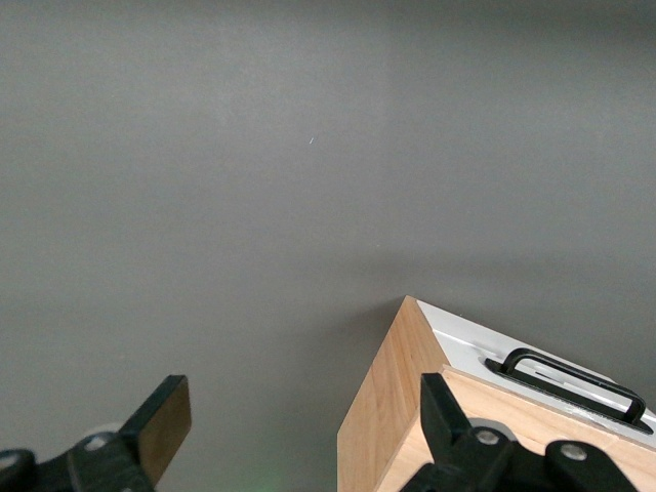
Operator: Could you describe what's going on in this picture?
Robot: A pale wooden, box-like piece with a white panel and a black handle sits at the lower right against a plain grey surface. Two black gripper fingers reach in from the bottom of the view, one on the left and one in front of the wood.
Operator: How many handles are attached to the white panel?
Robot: There is one handle on the white panel.
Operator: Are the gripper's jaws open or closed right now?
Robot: The gripper's jaws are open.
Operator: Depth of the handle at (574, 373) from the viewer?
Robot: 42.4 cm
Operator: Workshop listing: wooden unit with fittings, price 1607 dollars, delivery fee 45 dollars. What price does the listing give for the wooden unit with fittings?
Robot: 1607 dollars
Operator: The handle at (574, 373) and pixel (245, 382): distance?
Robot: 44.6 cm
